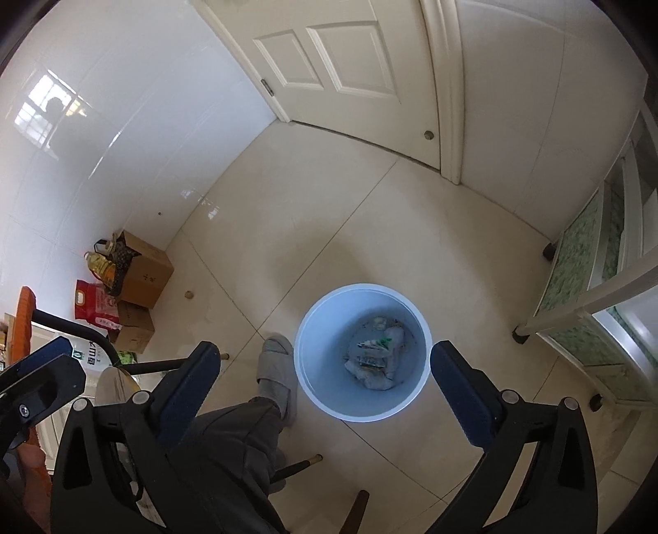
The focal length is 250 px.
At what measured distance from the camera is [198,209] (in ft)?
3.965

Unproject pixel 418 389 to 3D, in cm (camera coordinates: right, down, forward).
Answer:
(16.3, 20.1, 37.5)

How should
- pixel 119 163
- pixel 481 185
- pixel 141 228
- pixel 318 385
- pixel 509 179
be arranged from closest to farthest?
pixel 318 385, pixel 509 179, pixel 481 185, pixel 119 163, pixel 141 228

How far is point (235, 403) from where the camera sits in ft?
2.537

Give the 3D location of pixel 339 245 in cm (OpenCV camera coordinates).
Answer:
(5.6, -8.4, 83.7)

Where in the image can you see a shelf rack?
[596, 296]

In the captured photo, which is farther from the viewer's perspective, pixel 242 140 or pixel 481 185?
pixel 242 140

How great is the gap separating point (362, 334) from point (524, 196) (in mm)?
630

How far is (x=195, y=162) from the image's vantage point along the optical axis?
1086 mm

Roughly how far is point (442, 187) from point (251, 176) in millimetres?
854

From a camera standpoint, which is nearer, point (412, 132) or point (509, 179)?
point (509, 179)

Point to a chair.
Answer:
(115, 382)

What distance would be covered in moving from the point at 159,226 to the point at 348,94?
3.597ft

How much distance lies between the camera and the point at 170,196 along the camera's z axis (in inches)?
42.74

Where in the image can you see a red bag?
[97, 304]

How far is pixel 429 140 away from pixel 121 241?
1.343m

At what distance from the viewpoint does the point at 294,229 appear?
92.5 centimetres

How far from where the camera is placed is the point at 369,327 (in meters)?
0.661

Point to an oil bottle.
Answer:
(103,267)

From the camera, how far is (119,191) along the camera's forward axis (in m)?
0.860

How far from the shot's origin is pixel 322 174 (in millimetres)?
973
